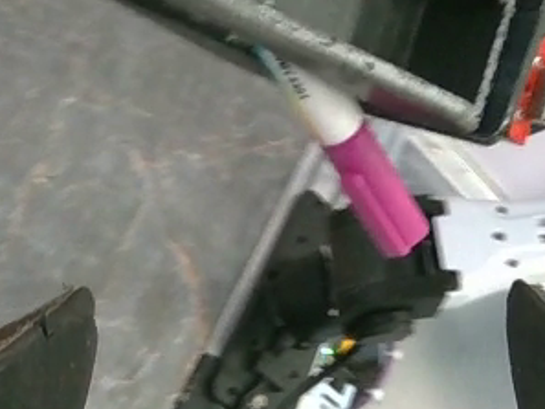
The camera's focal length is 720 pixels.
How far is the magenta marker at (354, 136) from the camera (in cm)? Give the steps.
Physical span ≈ 1.0 cm
Edge pixels: (326, 154), (370, 127)
Span in the image = √((370 − 326)² + (154 − 127)²) = 52 px
Depth = focal length × physical span / span in the image = 720 × 1.0 / 52 = 13.8 cm
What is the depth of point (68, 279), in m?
0.439
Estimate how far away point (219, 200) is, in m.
0.541
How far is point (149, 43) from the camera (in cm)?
54.5
